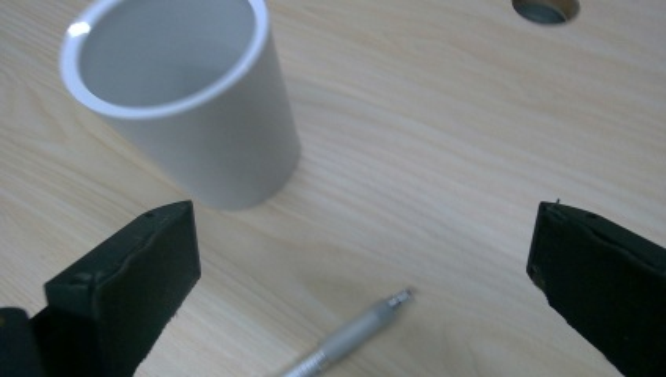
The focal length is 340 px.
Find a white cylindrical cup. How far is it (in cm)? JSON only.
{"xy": [189, 101], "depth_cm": 12.4}
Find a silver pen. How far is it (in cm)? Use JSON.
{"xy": [351, 336], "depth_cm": 16.9}
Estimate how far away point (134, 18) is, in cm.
15.9
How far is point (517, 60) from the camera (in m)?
0.243
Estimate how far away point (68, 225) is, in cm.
21.1
